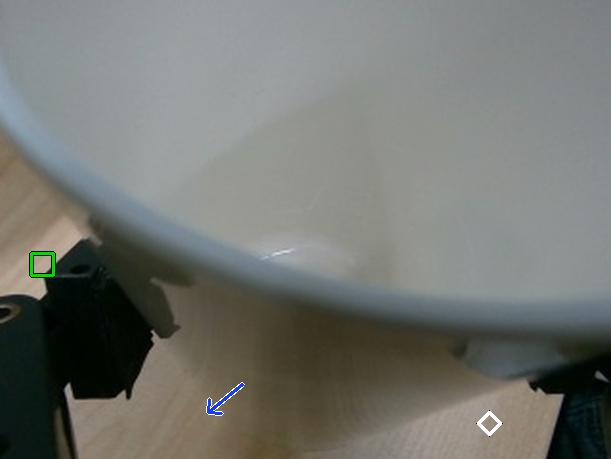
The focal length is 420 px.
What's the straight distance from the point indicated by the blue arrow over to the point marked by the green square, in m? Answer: about 0.091m
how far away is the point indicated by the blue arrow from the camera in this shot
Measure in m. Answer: about 0.144m
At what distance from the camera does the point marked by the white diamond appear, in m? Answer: about 0.157m
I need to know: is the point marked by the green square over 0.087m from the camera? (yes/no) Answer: yes
